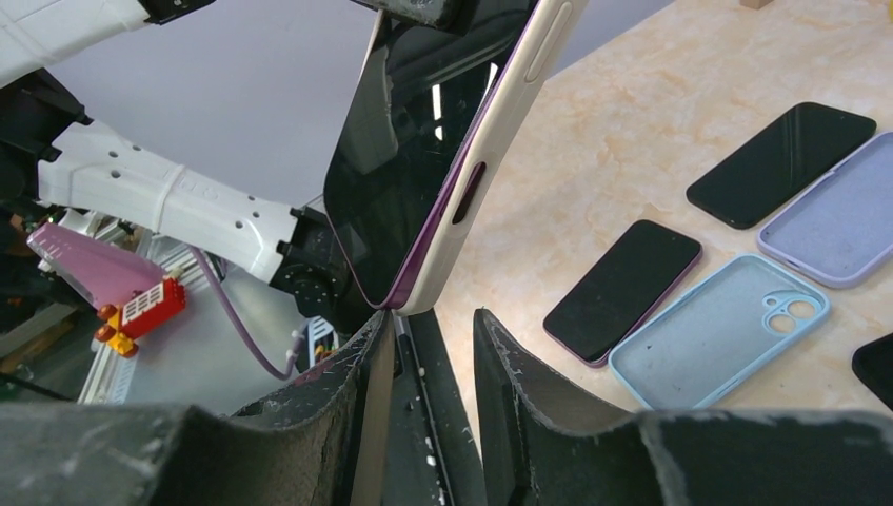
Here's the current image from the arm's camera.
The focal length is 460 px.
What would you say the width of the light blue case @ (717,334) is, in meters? ~0.080 meters
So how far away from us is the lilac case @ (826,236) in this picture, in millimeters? ~354 millimeters
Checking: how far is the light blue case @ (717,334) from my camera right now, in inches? ~13.8 inches
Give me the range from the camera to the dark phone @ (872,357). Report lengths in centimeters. ~29.6 centimeters
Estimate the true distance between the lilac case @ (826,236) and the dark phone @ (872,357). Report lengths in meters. ~0.103 meters
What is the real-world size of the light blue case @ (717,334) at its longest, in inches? ~6.0 inches
